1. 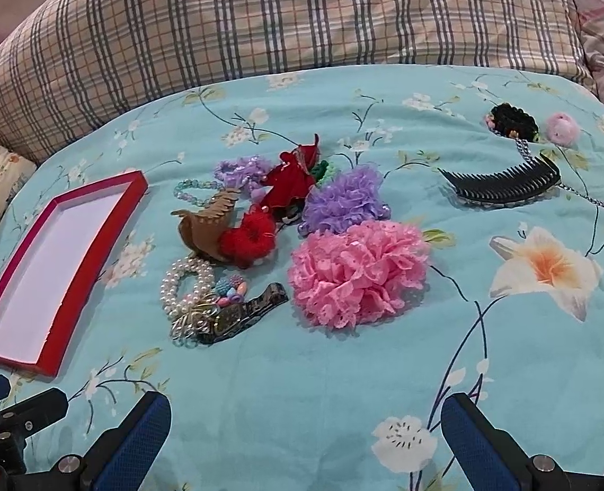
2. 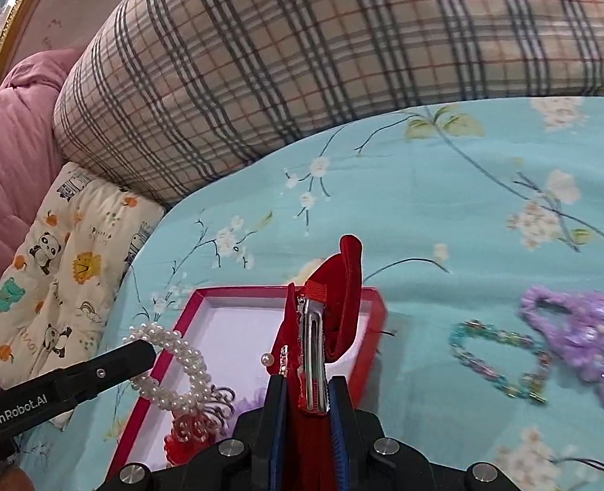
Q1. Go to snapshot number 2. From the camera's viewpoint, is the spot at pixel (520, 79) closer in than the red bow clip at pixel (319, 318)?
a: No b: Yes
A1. a

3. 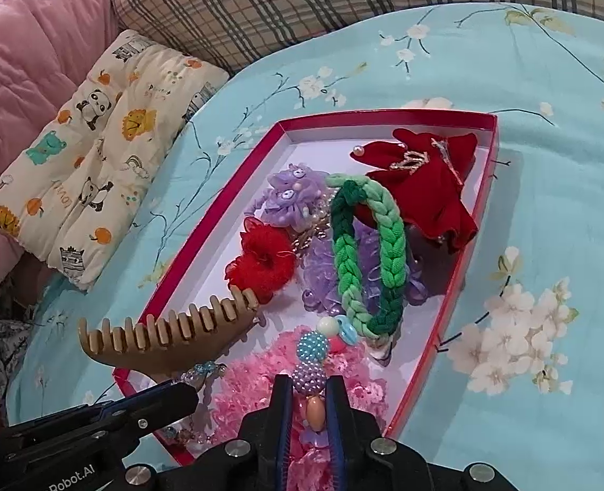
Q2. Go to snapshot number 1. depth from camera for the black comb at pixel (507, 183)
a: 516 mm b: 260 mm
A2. b

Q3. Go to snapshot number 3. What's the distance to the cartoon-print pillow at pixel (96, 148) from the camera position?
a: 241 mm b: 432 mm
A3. b

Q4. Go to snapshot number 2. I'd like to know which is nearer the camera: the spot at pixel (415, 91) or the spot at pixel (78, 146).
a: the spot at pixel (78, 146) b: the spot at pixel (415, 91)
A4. b

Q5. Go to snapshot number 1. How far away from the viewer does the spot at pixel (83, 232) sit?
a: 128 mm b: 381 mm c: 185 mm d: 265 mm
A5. b

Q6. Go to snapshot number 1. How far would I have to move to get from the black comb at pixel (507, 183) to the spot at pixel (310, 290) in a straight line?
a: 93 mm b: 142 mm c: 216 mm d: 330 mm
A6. c

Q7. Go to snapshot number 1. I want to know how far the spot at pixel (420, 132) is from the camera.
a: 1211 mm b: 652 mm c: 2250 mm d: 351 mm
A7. d

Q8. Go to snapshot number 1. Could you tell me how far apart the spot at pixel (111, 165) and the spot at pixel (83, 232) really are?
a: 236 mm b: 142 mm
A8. b

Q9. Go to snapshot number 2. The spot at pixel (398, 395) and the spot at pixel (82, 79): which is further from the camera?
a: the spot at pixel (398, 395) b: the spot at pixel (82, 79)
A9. b

